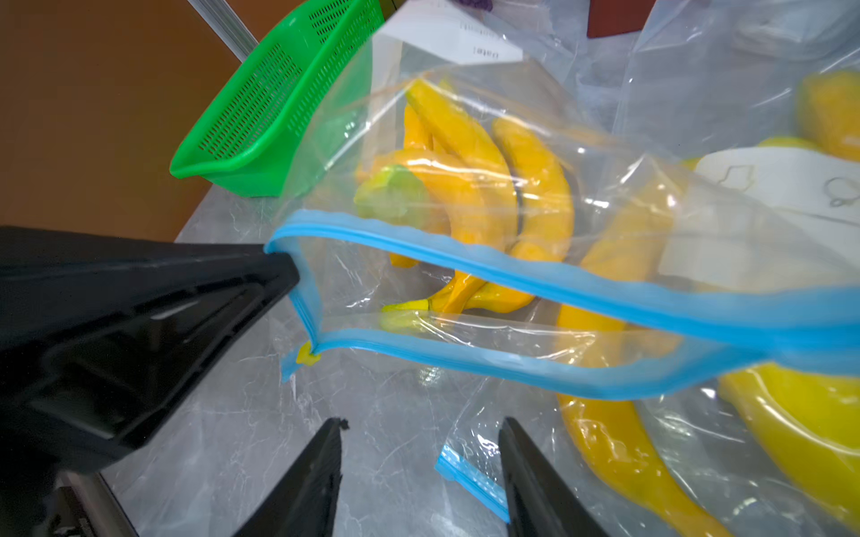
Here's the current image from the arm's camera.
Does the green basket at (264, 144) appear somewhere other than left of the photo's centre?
no

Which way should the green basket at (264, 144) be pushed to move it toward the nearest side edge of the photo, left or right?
left

